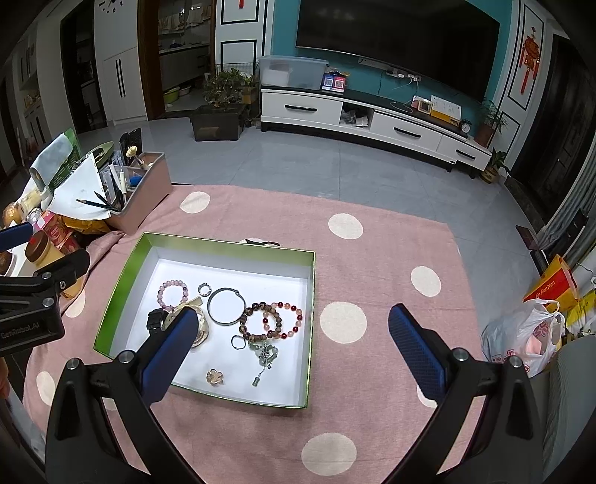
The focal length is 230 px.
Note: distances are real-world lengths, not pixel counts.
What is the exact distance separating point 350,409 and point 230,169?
1372 millimetres

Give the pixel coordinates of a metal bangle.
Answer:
[226, 307]

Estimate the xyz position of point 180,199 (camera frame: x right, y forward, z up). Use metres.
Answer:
(-0.264, 0.479, 0.098)

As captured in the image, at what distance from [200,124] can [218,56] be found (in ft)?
2.363

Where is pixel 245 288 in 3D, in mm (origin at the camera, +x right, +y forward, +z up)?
(-78, 351, -74)

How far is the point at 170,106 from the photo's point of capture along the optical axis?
2.279 m

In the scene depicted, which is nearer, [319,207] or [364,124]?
[319,207]

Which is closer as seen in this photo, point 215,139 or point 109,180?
point 109,180

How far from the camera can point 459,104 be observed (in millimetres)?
1378

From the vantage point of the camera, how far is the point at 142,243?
0.312 metres

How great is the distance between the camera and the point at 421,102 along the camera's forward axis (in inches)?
57.35

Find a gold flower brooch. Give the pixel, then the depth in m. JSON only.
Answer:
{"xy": [215, 377], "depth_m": 0.248}

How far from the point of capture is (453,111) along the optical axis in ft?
4.706

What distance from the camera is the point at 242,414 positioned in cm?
23.0

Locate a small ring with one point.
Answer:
(204, 289)

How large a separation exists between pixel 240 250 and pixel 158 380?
0.270m

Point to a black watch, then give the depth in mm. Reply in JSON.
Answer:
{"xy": [155, 320], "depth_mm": 237}

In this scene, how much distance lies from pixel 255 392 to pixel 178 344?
8.97 inches

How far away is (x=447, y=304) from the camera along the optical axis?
354mm

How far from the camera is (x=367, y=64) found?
138.3 centimetres

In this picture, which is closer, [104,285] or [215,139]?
[104,285]

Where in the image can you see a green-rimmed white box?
(311, 290)

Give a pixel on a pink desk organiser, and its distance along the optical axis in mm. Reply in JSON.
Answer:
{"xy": [143, 186], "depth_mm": 396}
